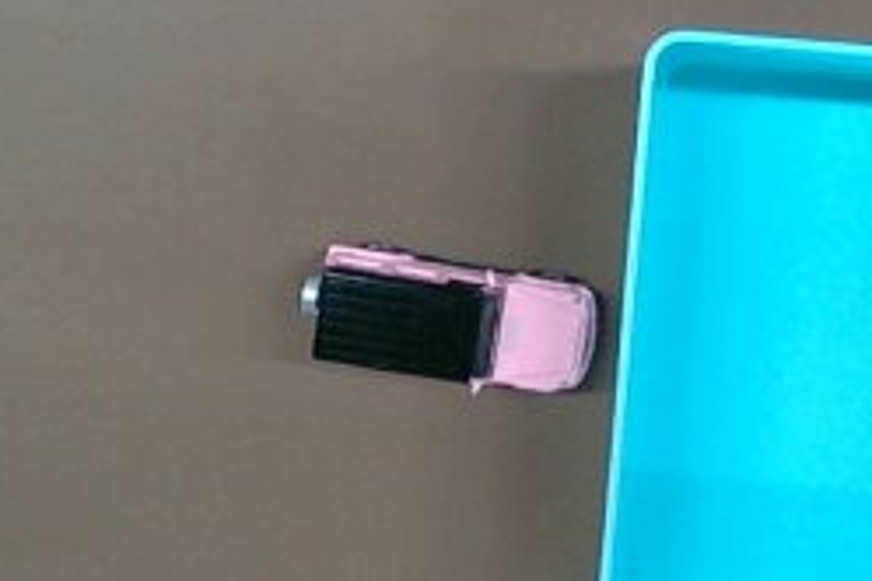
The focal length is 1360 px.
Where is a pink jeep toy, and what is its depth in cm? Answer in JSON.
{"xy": [393, 309], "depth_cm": 59.6}
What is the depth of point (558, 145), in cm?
62.8
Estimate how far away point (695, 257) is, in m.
0.631
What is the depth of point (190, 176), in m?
0.635
